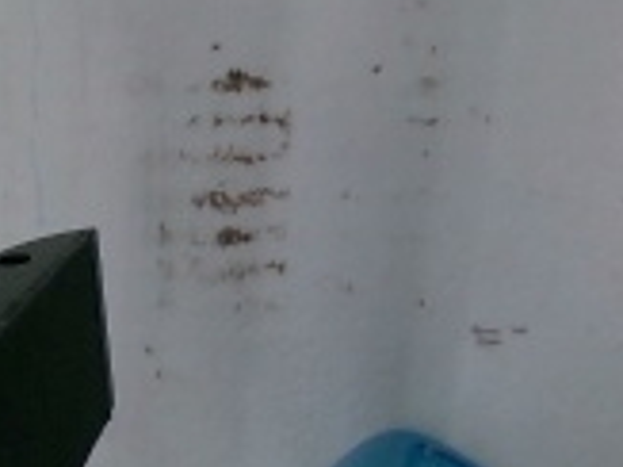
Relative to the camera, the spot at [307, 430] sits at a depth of 25.5 centimetres.
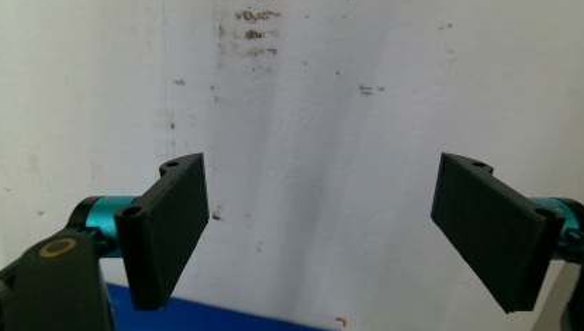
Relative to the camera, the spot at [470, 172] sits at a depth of 8.9 centimetres.
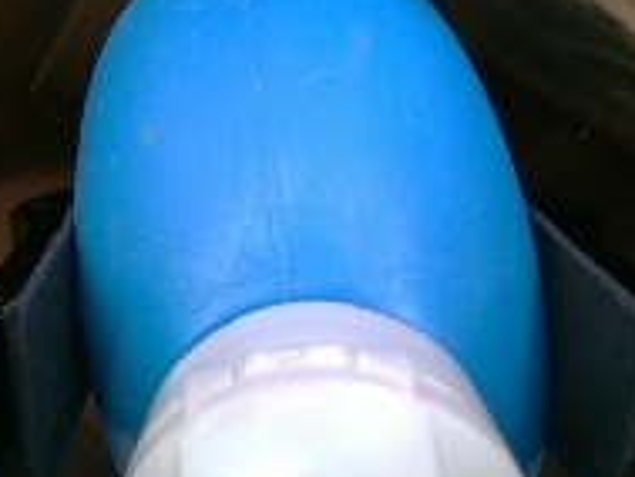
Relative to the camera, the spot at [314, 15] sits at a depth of 9.1 centimetres.
